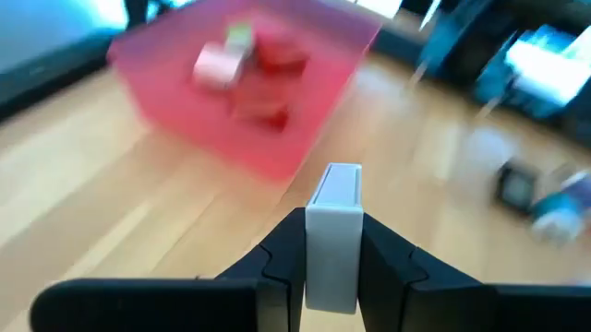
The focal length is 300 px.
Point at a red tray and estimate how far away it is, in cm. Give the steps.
Pixel: (152, 54)
Opposite edges: (159, 18), (332, 106)
Size in pixels = √((332 - 159)² + (106 - 18)²) = 194 px
Physical size ≈ 20.2 cm
Depth = focal length × physical size / size in pixels = 300 × 20.2 / 194 = 31.2 cm
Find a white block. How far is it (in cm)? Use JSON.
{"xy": [333, 208], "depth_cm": 8.5}
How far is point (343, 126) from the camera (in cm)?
34.1
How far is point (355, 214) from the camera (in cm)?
8.4
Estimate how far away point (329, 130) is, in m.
0.33
